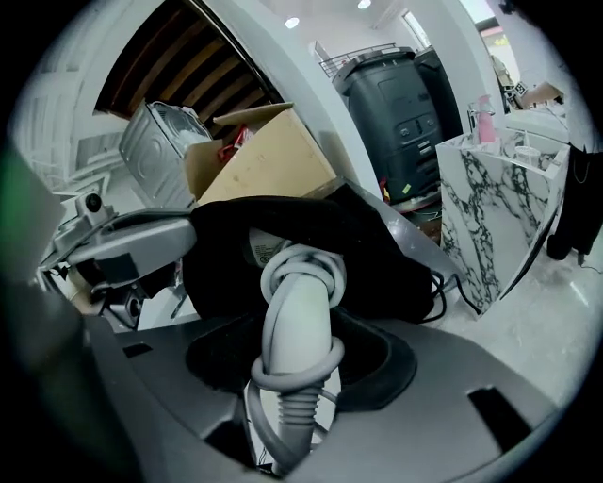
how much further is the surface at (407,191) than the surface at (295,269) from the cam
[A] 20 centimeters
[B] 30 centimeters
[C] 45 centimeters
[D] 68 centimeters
[D]
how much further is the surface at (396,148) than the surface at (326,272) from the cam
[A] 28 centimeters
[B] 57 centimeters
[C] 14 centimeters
[B]
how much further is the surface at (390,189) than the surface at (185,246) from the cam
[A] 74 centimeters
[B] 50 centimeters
[A]
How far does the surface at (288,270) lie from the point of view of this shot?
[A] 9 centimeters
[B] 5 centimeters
[A]
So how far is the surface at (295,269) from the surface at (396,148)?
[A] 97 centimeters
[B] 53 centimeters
[A]
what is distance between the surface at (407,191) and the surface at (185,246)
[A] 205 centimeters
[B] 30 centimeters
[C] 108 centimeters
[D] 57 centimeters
[C]
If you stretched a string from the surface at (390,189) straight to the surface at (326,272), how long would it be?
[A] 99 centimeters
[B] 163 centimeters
[A]
